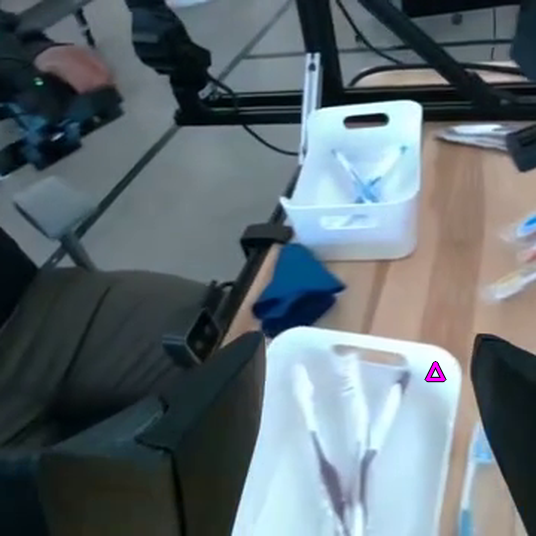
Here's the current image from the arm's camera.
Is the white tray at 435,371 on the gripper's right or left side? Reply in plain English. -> In this image, the white tray at 435,371 sits on the gripper's right.
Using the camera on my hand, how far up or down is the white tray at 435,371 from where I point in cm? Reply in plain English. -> In the gripper's frame, the white tray at 435,371 sits relative to its pointing line, up or down, at 13 cm down.
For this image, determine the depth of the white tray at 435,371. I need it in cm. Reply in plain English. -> In camera coordinates, the white tray at 435,371 has a depth of 34 cm.
